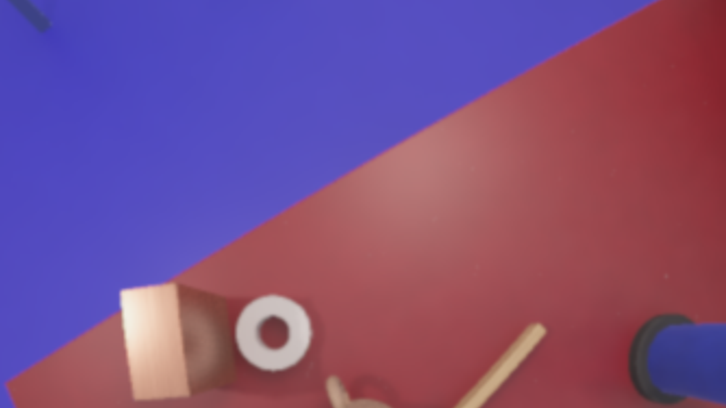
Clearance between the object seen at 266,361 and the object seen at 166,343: 11 millimetres
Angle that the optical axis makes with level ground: 75 degrees
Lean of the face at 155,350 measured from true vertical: 90 degrees
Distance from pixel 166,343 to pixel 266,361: 120 millimetres
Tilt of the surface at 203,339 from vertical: 0 degrees
